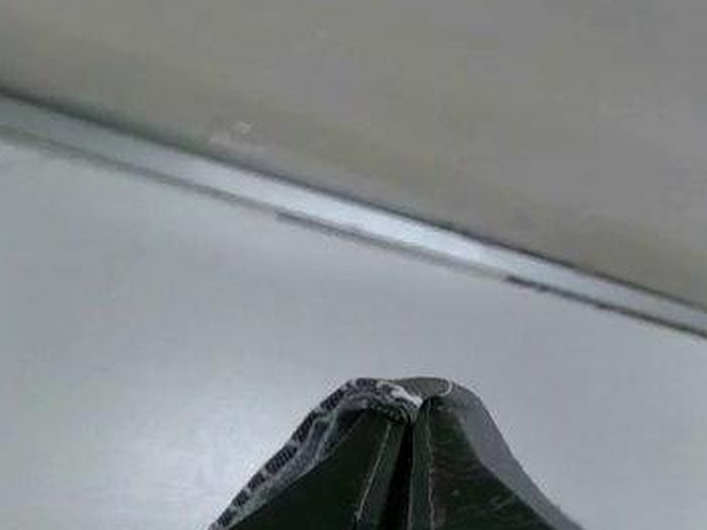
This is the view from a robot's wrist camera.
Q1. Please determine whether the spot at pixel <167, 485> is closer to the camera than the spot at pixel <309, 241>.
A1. yes

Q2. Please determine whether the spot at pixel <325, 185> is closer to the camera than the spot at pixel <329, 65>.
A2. no

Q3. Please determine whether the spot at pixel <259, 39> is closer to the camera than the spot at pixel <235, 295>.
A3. yes

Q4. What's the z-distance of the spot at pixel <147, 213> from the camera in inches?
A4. 20.1 in

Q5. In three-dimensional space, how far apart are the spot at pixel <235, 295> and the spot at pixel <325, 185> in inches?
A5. 4.4 in

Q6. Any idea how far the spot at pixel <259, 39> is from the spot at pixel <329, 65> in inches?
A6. 1.6 in

